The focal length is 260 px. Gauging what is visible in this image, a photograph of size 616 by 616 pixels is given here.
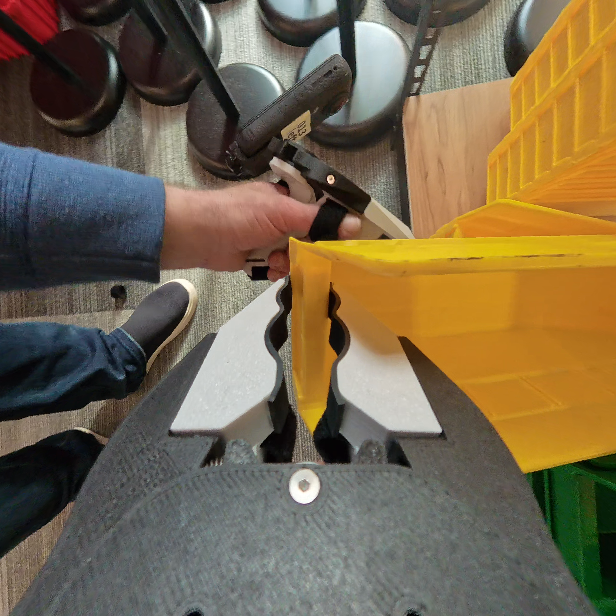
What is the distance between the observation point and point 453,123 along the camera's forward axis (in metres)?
0.433

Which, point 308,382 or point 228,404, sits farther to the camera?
point 308,382

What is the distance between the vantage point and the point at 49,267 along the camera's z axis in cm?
15.7

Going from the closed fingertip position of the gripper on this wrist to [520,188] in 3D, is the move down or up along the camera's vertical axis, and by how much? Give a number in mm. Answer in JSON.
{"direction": "up", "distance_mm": 135}

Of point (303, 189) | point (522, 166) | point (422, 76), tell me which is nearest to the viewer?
point (303, 189)

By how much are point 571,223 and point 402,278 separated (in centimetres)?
18.4

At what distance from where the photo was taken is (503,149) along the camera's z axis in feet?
1.179

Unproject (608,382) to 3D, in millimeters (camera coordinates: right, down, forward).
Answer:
(195, 48, 168)

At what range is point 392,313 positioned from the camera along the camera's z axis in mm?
195

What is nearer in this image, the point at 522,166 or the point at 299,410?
the point at 299,410

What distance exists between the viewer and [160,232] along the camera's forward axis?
0.179 metres

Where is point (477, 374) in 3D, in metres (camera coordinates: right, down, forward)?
(0.114, 0.045, 0.174)

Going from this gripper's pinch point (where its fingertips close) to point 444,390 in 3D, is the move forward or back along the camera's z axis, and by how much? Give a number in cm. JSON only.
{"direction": "back", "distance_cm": 7.8}

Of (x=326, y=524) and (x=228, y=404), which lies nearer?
(x=326, y=524)

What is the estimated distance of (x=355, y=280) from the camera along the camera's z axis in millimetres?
178

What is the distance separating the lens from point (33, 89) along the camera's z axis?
24.75 inches

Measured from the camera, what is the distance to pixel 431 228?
0.438m

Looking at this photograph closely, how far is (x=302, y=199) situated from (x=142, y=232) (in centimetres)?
13.1

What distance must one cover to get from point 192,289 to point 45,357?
0.264 metres

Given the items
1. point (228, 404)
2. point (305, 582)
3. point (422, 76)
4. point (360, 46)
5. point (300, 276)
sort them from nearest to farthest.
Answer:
point (305, 582) → point (228, 404) → point (300, 276) → point (422, 76) → point (360, 46)

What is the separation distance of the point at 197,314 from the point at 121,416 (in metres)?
0.320

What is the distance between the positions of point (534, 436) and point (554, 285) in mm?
142

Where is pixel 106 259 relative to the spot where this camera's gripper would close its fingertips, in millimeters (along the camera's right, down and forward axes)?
(-133, -17, 17)

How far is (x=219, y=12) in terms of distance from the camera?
59.9cm

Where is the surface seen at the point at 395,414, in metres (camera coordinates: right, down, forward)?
(0.023, 0.028, 0.067)

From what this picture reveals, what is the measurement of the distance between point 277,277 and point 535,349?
21.7cm

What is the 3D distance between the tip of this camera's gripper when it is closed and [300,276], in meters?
0.026
